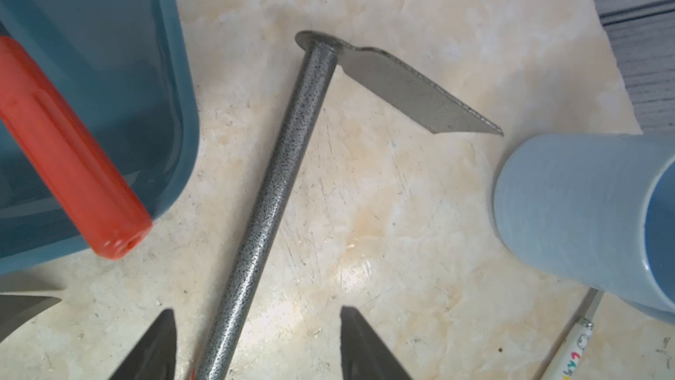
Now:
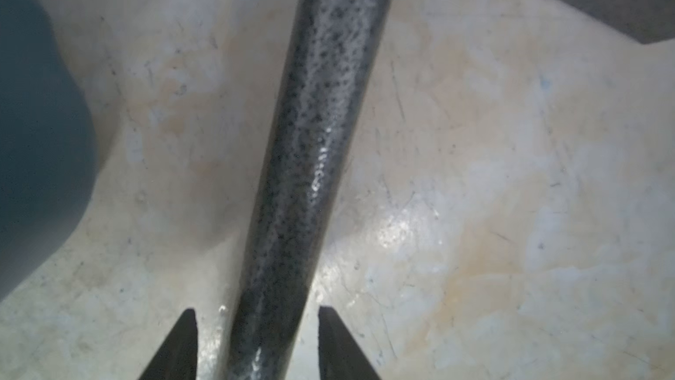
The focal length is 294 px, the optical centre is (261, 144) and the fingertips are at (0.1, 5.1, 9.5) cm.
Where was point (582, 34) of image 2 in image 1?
[409, 125]
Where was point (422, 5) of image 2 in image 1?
[342, 103]
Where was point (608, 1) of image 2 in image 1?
[415, 113]
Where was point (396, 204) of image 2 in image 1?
[325, 193]
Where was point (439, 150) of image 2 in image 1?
[346, 169]
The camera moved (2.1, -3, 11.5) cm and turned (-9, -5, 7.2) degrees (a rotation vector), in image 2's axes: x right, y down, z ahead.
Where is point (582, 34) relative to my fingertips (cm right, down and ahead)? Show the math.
In image 1: (409, 125)
Lens distortion: small
Corrected for the turn = (409, 125) rotated by (9, 5, -7.2) degrees = (441, 54)
Shift in x = 441 − 582 = -141 px
Pixels from centre = 441 − 261 = 180 px
Depth = (focal length × move right − pixels from centre × move ahead) / shift = (294 × 2.1 − 180 × 11.5) / (-141) = (617.4 − 2070) / (-141) = -1452.6 / (-141) = 10.3 cm
Right of the camera ≈ 11.3 cm
Down from the camera ≈ -3.6 cm
From the fingertips = (right, down, depth) − fingertips = (11.3, -3.6, 10.3) − (0.1, 5.1, 9.5) = (11.2, -8.7, 0.8) cm
Is that point where the fingertips would close? no
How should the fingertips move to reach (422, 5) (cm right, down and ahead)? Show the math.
In image 1: (342, 103)
Lens distortion: small
Corrected for the turn = (342, 103) rotated by (9, 5, -7.2) degrees = (365, 40)
Shift in x = 365 − 422 = -57 px
Pixels from centre = 365 − 261 = 104 px
Depth = (focal length × move right − pixels from centre × move ahead) / shift = (294 × 2.1 − 104 × 11.5) / (-57) = (617.4 − 1196) / (-57) = -578.6 / (-57) = 10.2 cm
Right of the camera ≈ 5.6 cm
Down from the camera ≈ -4.5 cm
From the fingertips = (right, down, depth) − fingertips = (5.6, -4.5, 10.2) − (0.1, 5.1, 9.5) = (5.5, -9.6, 0.7) cm
Is that point where the fingertips would close? no
